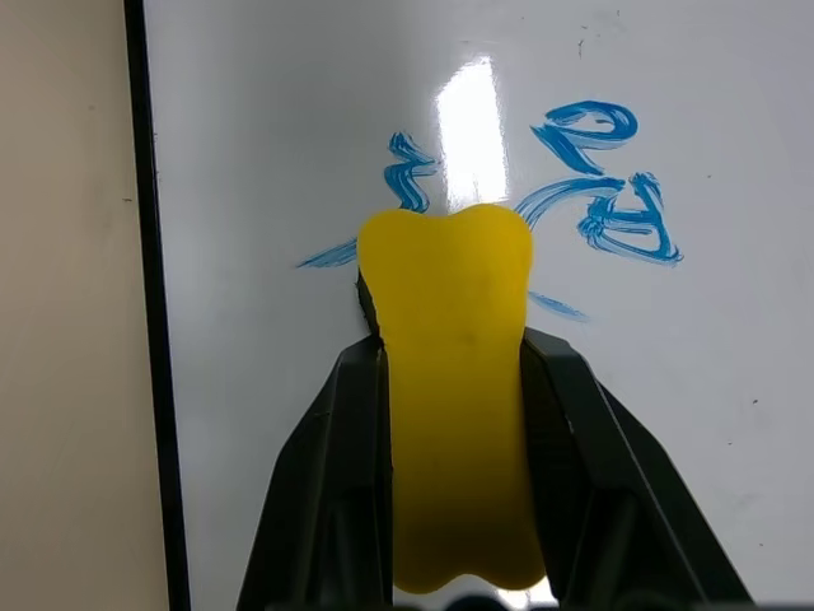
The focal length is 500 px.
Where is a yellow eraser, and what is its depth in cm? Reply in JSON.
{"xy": [453, 419], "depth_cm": 8.4}
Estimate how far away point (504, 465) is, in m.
0.082
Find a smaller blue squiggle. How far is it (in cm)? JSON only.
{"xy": [408, 169], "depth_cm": 11.5}
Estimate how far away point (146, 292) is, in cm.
11.5
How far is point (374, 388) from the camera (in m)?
0.077
